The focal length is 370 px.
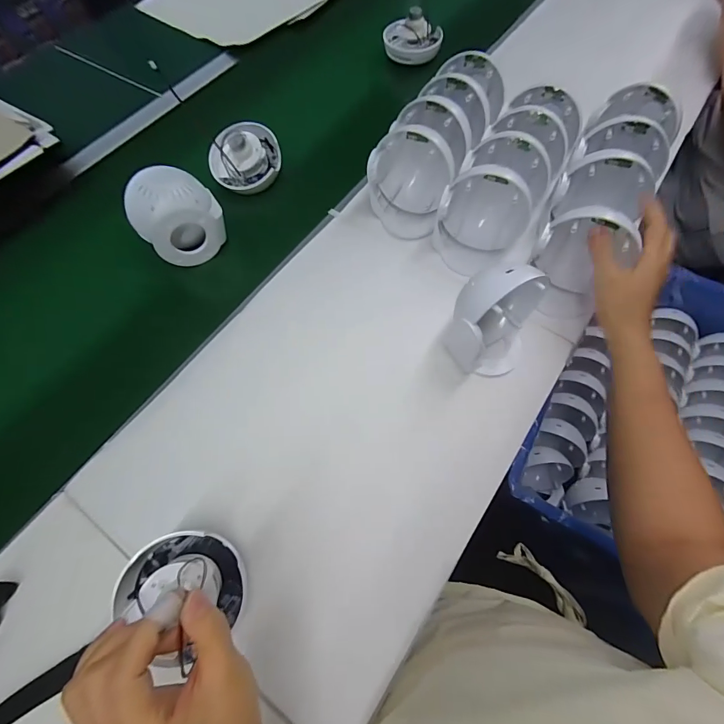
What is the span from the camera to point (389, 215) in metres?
0.535

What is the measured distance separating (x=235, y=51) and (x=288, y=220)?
38.2 cm

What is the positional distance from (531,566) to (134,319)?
2.870ft

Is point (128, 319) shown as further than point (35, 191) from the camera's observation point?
Yes

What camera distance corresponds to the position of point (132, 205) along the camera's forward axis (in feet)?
1.587

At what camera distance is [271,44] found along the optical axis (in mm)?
761

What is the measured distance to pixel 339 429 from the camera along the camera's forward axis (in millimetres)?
460

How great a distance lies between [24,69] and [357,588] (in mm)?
2195

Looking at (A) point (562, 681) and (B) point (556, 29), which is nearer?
(A) point (562, 681)

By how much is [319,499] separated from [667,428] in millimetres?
367

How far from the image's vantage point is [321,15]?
773mm

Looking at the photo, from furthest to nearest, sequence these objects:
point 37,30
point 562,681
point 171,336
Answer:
point 37,30 > point 171,336 > point 562,681

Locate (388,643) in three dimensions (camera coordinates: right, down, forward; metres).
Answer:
(0.027, 0.281, 0.367)

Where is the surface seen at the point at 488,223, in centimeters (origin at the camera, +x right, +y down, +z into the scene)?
(17.1, -18.7, 48.8)

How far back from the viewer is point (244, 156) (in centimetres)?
54.3

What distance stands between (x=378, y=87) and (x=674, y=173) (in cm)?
64.5

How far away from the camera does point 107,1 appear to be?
61.41 inches

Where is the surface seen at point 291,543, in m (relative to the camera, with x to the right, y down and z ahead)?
(-0.076, 0.196, 0.400)

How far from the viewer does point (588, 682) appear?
7.47 inches

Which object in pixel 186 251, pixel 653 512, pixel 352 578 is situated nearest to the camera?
pixel 653 512

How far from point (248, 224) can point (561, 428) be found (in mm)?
662

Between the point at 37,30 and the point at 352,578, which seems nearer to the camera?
the point at 352,578

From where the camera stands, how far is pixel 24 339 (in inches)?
26.08
